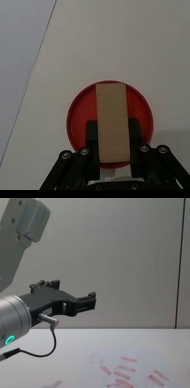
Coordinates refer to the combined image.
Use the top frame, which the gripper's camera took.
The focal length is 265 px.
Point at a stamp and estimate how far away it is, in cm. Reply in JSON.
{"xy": [112, 123], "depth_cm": 15.7}
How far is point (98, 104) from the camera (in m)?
0.161
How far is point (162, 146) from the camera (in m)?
0.151
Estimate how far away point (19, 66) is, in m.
0.227
